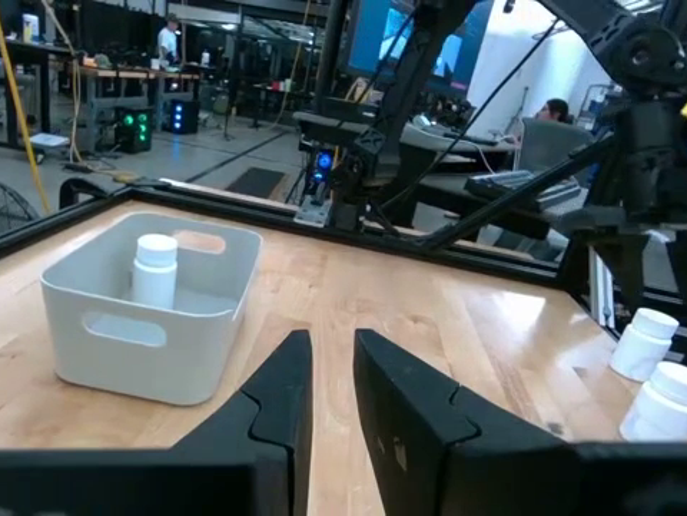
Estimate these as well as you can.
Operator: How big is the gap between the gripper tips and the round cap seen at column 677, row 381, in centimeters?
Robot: 39.9 cm
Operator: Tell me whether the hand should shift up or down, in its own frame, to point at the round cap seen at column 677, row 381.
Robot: down
